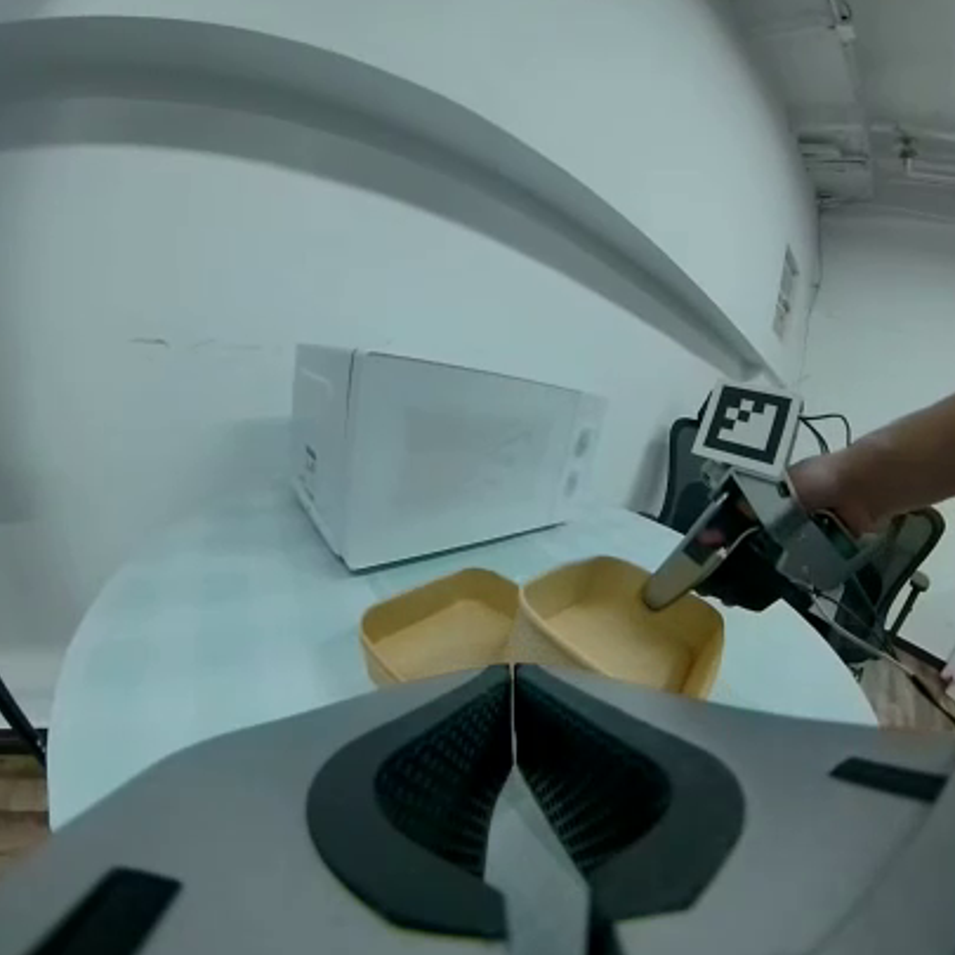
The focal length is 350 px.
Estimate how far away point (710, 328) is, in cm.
152.1
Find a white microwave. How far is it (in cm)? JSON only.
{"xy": [413, 458], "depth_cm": 39.1}
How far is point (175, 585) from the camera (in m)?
0.30
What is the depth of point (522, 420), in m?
0.48
